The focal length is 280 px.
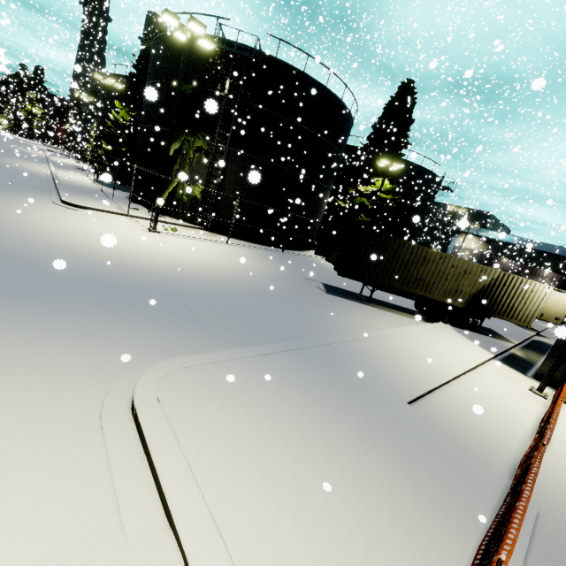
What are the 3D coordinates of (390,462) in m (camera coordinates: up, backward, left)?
(-2.95, -4.67, -1.77)

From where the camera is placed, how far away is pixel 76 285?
7.75 meters

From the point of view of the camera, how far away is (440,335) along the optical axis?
12758 millimetres

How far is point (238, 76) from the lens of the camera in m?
18.6

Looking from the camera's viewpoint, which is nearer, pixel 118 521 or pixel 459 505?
pixel 118 521

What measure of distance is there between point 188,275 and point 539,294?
17.4 metres

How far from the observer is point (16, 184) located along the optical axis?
17.6 metres

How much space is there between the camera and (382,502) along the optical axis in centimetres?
391

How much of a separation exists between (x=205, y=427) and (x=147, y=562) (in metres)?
1.59

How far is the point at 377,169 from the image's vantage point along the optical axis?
91.1 feet

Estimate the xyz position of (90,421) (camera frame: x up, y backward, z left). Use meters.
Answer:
(-1.99, -4.06, 2.76)

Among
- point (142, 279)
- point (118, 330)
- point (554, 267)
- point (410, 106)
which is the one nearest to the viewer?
point (118, 330)

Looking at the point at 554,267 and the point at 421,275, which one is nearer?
the point at 421,275

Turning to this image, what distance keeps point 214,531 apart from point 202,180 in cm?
2073

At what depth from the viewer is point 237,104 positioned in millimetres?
18703

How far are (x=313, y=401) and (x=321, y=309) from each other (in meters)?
6.67

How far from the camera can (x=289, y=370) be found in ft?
21.0

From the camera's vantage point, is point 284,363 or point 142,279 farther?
point 142,279

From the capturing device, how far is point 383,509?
3.81m

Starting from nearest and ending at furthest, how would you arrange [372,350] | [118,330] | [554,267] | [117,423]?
[117,423] < [118,330] < [372,350] < [554,267]

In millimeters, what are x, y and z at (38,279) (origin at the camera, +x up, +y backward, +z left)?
(81, -7422, 6413)

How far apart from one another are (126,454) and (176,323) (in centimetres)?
396

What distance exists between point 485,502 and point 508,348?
41.8ft
